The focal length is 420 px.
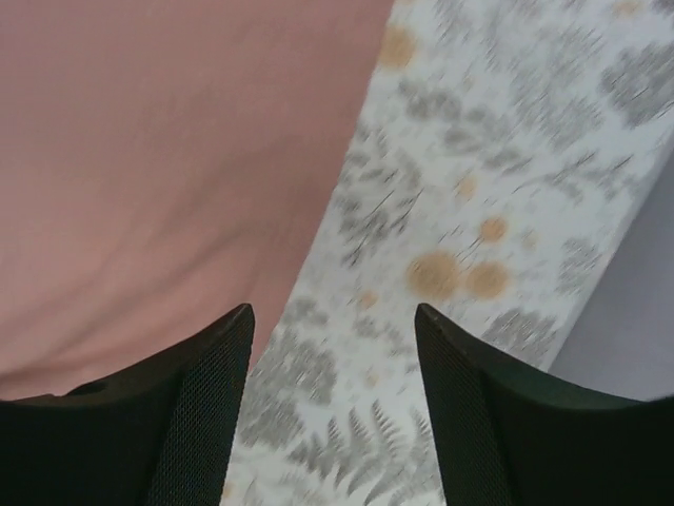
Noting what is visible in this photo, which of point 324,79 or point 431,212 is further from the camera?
point 431,212

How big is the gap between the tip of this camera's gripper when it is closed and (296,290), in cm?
16.1

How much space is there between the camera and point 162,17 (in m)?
0.265

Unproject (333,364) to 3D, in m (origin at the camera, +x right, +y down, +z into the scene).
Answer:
(-0.003, 0.083, 0.322)

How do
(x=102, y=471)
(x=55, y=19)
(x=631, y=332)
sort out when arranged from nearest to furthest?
(x=102, y=471)
(x=55, y=19)
(x=631, y=332)

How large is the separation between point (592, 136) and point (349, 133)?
17.2 centimetres

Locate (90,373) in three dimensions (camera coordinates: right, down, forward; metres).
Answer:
(-0.192, 0.090, 0.318)

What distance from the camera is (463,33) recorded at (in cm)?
27.2

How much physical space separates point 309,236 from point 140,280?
129mm

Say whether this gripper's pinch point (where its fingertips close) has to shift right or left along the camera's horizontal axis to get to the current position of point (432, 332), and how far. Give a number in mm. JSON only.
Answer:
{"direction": "right", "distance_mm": 30}

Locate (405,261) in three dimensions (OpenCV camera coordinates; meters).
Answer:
(0.050, 0.003, 0.305)

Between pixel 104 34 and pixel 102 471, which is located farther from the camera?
pixel 104 34

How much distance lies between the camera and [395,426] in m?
0.335

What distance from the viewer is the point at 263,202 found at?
0.293 meters

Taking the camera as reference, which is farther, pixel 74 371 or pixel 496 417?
pixel 74 371

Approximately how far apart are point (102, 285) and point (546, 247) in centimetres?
32.9

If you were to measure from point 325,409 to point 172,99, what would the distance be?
10.03 inches

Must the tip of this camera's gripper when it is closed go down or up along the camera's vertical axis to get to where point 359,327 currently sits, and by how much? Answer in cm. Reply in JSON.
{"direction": "down", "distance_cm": 3.4}

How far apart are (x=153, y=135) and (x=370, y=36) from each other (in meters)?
0.160

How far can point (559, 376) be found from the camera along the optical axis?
330mm

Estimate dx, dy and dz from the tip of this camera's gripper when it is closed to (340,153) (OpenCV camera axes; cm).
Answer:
(0.4, -9.1, 13.7)

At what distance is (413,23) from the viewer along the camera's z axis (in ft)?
0.884

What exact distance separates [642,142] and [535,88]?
8.9 centimetres

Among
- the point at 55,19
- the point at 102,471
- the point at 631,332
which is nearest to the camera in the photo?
the point at 102,471

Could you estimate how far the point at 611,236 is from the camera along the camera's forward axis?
305 mm

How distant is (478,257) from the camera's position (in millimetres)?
306

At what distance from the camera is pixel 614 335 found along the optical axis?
0.312 metres
